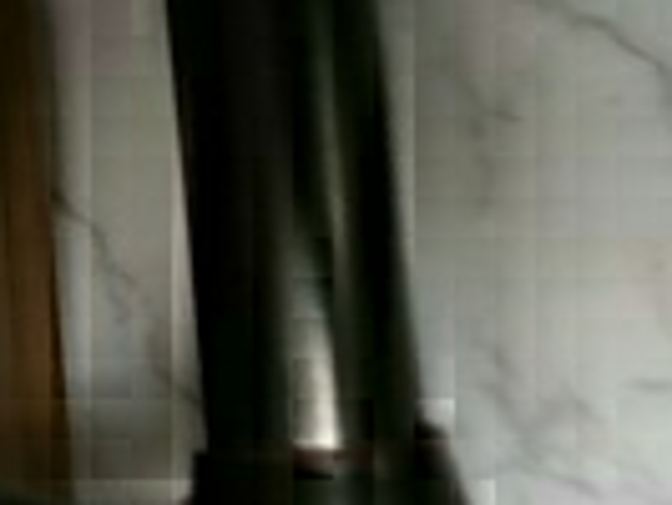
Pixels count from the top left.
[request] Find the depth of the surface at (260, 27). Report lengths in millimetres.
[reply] It's roughly 146mm from the lens.
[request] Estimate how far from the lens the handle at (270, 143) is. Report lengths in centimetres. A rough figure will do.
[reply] 15cm or so.
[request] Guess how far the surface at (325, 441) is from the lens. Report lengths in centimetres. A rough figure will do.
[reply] Looks like 15cm.
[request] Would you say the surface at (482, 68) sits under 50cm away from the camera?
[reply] Yes
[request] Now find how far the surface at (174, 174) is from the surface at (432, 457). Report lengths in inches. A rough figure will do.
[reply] Somewhere around 4in.
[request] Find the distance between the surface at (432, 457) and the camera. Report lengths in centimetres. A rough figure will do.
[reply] That's 15cm.
